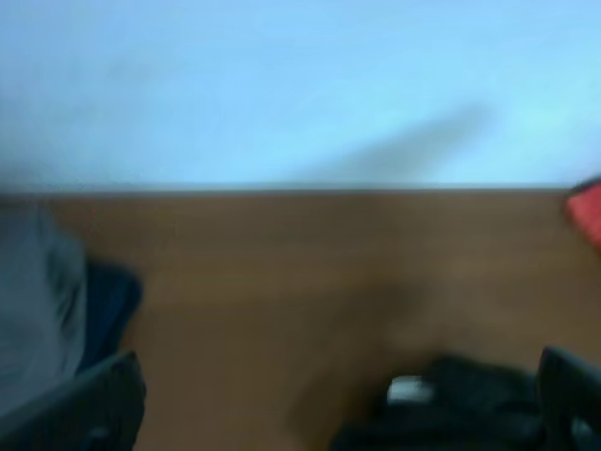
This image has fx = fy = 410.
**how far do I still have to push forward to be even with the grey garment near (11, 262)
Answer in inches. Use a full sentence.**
The gripper's remaining advance to be level with the grey garment near (11, 262) is 7.7 inches.

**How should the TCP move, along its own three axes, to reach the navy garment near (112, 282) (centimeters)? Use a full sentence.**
The hand-frame displacement from the fingertips to the navy garment near (112, 282) is 22.1 centimeters to the left, 14.7 centimeters down and 25.3 centimeters forward.

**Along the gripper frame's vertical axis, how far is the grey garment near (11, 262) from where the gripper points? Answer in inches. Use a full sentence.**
For the arm to point straight at the grey garment near (11, 262), its up/down shift in the tool frame is 3.5 inches down.

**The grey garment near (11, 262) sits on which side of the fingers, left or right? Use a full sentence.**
To center on the grey garment near (11, 262), the arm must translate left.

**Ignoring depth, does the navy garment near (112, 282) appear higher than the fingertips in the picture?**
Yes.

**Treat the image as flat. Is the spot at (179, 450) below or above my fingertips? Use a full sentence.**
The spot at (179, 450) appears below the fingertips in the image.

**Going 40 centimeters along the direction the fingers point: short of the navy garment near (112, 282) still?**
No

